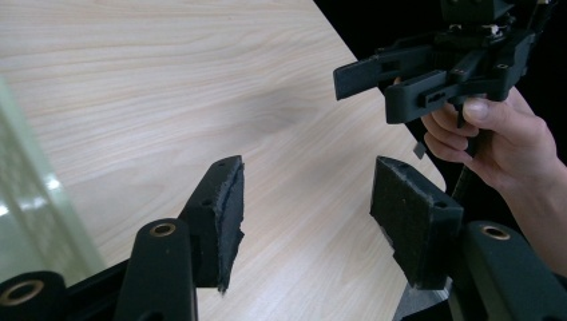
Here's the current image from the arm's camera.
The camera is separated from the spot at pixel <447, 75> by eighteen centimetres.
The distance separating the spot at pixel <532, 186> and the spot at pixel <512, 147> is roughly five centimetres.
The straight-line distance between the spot at pixel <195, 99> and the spot at pixel <3, 210> is sixteen centimetres.
Of the spot at pixel <3, 210> and the spot at pixel <512, 147>, the one farther from the camera is the spot at pixel <512, 147>.
Straight-line distance, the spot at pixel <252, 245> to the spot at pixel <447, 75>: nineteen centimetres.
In this image, the depth of the spot at pixel <133, 86> is roughly twenty-five centimetres.
The scene depth at the spot at pixel <532, 186> is twenty-five centimetres.
Measured from the camera, the spot at pixel <195, 99> is twenty-eight centimetres away.
